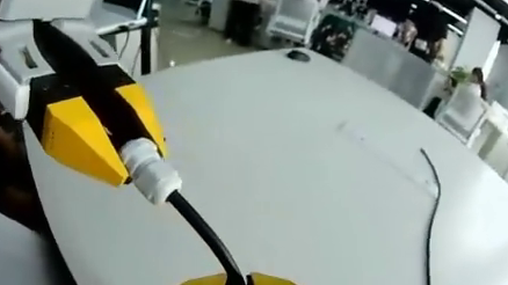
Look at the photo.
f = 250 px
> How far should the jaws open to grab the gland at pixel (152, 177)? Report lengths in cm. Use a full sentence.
The gland at pixel (152, 177) is approximately 1.8 centimeters in width.
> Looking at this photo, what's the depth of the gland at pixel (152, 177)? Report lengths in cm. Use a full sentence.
From the lens, the gland at pixel (152, 177) is about 10.4 centimeters away.
